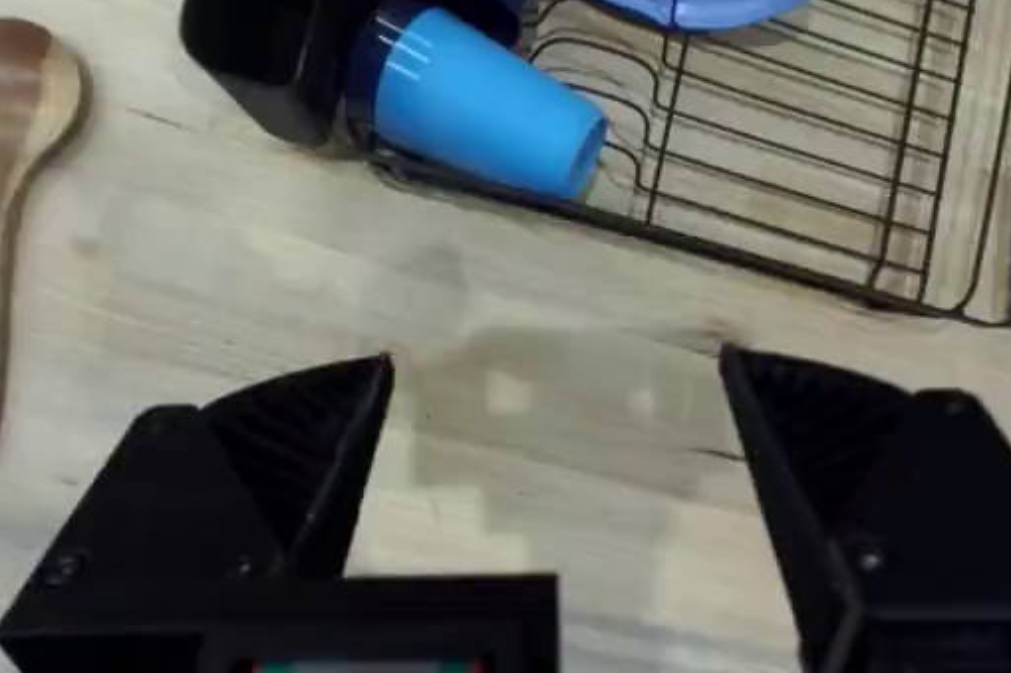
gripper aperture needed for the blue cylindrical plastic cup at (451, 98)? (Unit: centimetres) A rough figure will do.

6 centimetres

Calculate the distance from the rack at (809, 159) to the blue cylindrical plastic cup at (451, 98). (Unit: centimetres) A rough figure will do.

26 centimetres

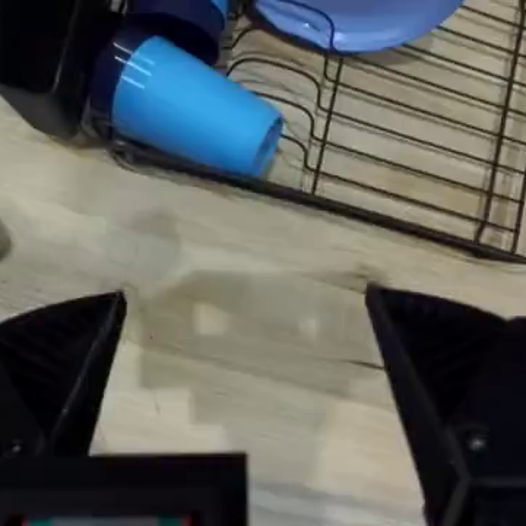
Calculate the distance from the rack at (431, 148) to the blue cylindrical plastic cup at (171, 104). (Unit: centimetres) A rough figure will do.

25 centimetres

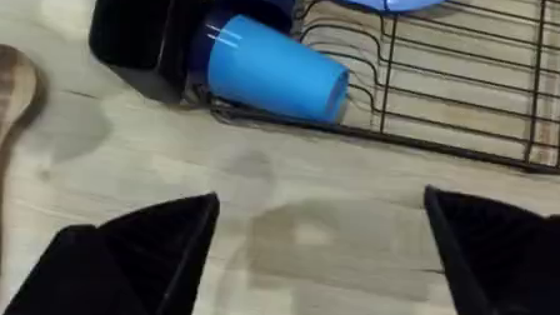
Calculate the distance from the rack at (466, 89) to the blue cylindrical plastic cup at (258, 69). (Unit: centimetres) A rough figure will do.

24 centimetres

